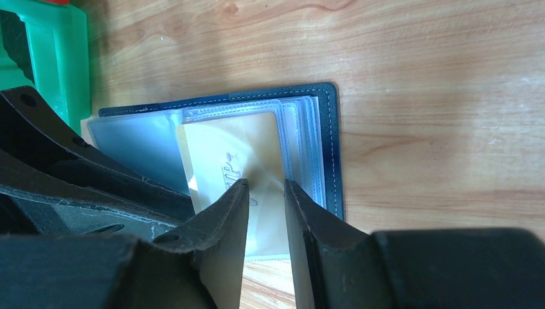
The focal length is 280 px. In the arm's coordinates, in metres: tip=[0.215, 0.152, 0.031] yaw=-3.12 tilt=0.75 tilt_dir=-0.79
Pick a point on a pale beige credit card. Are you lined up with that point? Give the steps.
Pale beige credit card: pixel (229, 146)
Going straight down, the gripper lands at: (260, 185)
Error right in the picture ≈ -0.015 m
Error up in the picture ≈ 0.021 m
Picture right, in the arm's axes = (cos(yaw), sin(yaw)) = (cos(-3.12), sin(-3.12)) = (-1.000, -0.022)
Picture up, in the arm's axes = (-sin(yaw), cos(yaw)) = (0.022, -1.000)
Move = error right · picture right + error up · picture up = -0.015 · (-1.000, -0.022) + 0.021 · (0.022, -1.000) = (0.015, -0.021) m
Goal = tip + move = (0.215, 0.152) + (0.015, -0.021) = (0.230, 0.131) m
Length of the move = √(0.015² + (-0.021)²) = 0.026 m
Lined up (within 0.02 m)? 0.026 ≥ 0.02, so no
